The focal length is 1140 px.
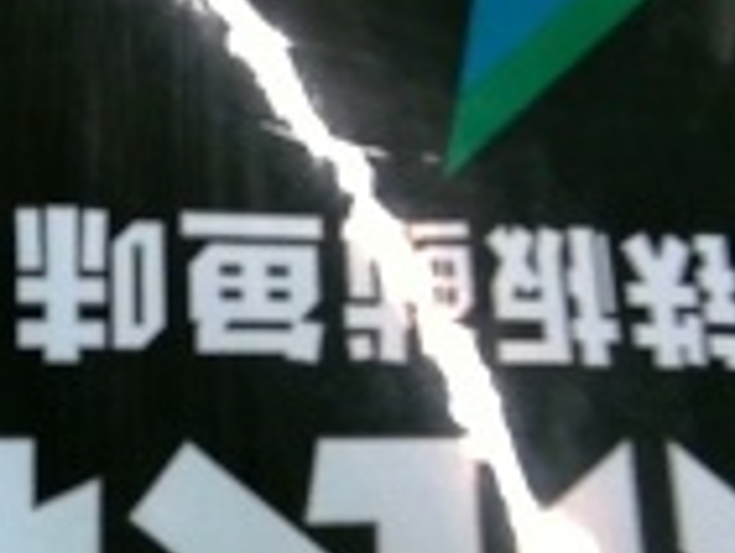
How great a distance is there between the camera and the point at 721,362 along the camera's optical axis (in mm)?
69

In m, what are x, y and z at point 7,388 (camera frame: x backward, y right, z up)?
(-0.056, -0.018, -0.006)

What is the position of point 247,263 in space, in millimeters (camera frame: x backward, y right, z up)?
(-60, -6, 1)

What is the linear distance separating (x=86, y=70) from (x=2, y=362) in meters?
0.02

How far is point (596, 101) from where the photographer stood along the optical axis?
2.69 inches

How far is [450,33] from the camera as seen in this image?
6.6cm

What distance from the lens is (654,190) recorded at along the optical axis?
0.226ft

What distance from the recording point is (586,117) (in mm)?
68

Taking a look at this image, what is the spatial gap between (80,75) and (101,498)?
22mm

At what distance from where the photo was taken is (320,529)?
2.36 inches

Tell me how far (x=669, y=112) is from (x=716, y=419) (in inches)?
0.68

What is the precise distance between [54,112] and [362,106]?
1.7cm

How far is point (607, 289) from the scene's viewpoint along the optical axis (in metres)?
0.07

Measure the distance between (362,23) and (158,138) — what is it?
0.01m

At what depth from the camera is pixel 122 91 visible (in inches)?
2.33

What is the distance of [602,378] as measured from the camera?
0.218ft

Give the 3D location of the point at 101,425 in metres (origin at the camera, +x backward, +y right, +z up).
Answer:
(-0.057, -0.014, -0.008)
